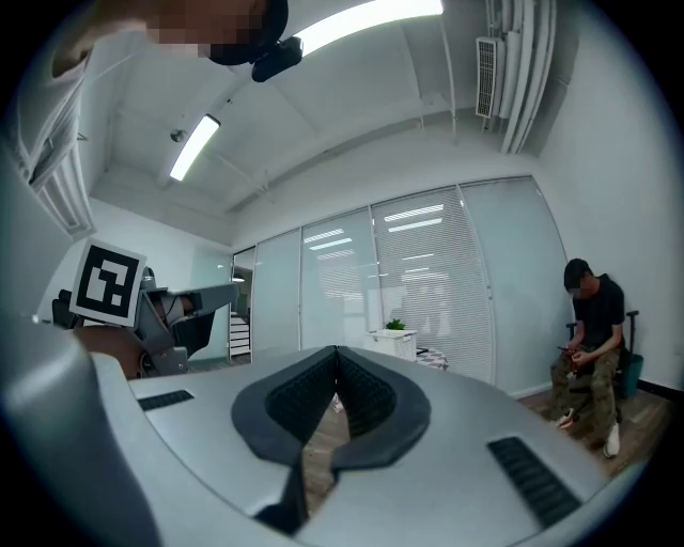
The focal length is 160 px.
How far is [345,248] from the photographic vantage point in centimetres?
203.7

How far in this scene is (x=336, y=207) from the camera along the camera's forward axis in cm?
224.5

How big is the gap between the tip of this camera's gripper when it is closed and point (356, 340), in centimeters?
178.4

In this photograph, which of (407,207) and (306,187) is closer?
(407,207)

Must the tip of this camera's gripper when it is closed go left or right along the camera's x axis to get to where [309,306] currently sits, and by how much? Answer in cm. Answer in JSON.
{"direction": "left", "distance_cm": 41.5}

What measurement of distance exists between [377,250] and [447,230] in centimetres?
80.5

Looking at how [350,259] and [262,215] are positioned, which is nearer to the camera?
[350,259]

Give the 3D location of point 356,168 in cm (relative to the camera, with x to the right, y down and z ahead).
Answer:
(23.5, -157.4, 224.8)

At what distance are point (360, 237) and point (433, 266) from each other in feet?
2.996

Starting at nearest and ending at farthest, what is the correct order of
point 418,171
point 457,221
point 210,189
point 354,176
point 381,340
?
point 381,340
point 457,221
point 418,171
point 354,176
point 210,189

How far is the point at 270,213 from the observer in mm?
2931

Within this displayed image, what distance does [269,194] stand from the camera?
2.971 meters

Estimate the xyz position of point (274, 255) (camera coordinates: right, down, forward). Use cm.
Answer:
(-113.5, -23.8, 260.7)

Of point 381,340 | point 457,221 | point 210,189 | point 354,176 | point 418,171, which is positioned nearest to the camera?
point 381,340

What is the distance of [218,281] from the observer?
2.970m

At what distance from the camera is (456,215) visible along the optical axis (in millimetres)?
1505

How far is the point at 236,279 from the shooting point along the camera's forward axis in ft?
10.647

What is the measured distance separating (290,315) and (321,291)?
613 mm

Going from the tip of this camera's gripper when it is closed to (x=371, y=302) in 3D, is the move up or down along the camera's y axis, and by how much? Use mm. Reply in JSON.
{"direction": "down", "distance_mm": 313}

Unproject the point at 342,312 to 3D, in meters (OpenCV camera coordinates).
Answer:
(0.016, 0.505, 1.870)

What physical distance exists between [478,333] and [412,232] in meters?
1.253

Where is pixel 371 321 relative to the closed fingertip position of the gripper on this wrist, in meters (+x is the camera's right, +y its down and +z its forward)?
(0.337, 0.507, 1.593)

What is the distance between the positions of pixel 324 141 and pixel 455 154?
184.9 cm

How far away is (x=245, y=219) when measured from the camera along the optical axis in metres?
3.363

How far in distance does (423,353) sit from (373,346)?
0.473 m

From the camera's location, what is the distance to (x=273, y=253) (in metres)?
2.632

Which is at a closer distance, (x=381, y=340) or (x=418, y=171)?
(x=381, y=340)
